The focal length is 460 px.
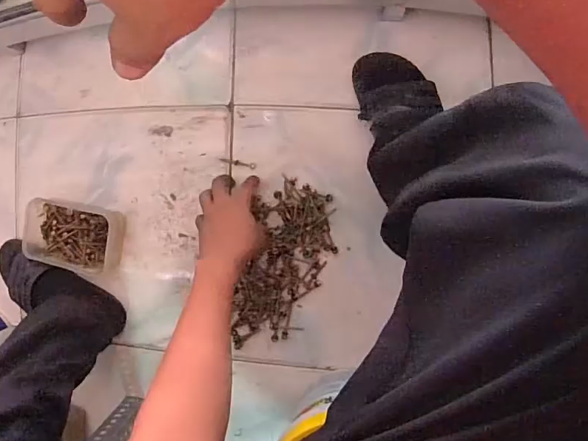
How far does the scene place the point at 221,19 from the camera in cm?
67.2

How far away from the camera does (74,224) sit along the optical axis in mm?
659

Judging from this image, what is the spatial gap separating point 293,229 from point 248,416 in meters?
0.325

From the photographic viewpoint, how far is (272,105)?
2.218 ft

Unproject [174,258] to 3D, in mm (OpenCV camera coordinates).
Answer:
(-188, 59, 697)

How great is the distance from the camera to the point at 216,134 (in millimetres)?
682

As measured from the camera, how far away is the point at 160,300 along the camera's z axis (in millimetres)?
706

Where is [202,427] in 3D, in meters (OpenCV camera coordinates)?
(-0.078, 0.183, 0.366)

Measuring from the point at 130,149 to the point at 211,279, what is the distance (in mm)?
321

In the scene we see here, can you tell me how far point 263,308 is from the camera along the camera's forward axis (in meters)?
0.692

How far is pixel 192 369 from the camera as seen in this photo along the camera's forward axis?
40.6cm

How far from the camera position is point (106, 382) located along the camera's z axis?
2.442 feet

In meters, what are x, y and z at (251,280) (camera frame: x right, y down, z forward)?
(-0.064, 0.090, 0.682)

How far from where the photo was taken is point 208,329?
45.1 centimetres
